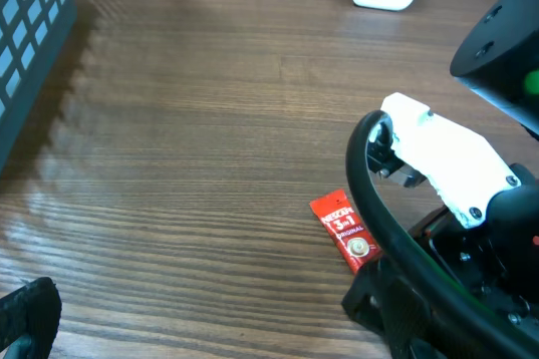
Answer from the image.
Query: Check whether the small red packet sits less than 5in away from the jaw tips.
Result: no
